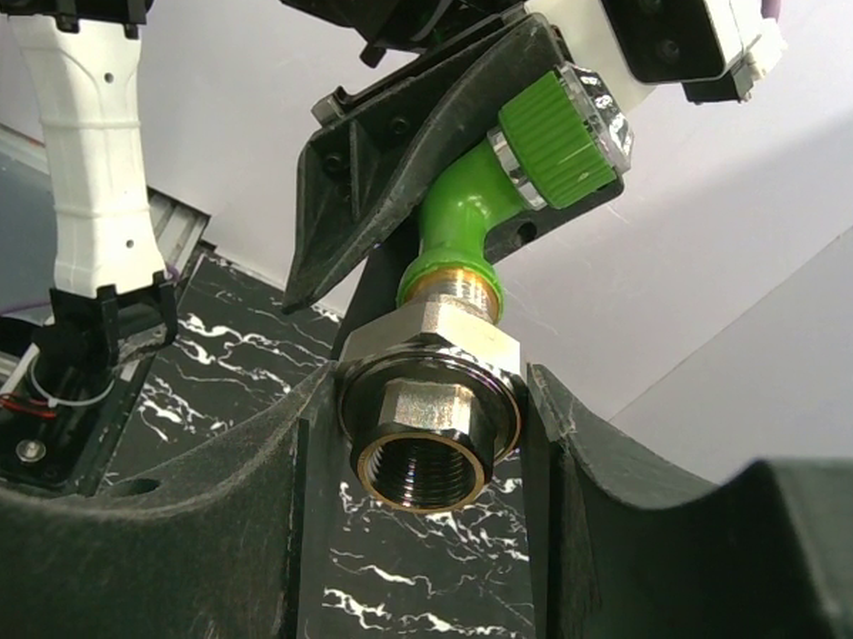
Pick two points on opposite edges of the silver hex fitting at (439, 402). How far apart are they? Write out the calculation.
Physical size: about 3.7 cm
Edges: (339, 402), (520, 402)
Apparent size = 520 - 339 = 181 px
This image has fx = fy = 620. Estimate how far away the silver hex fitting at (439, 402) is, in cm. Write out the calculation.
Depth = focal length * physical size / apparent size = 620 * 3.7 / 181 = 12.7 cm
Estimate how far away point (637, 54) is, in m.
0.22
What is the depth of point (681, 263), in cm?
88.8
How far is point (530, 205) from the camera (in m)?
0.19
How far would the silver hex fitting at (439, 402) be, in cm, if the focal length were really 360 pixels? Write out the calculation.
Depth = focal length * physical size / apparent size = 360 * 3.7 / 181 = 7.4 cm
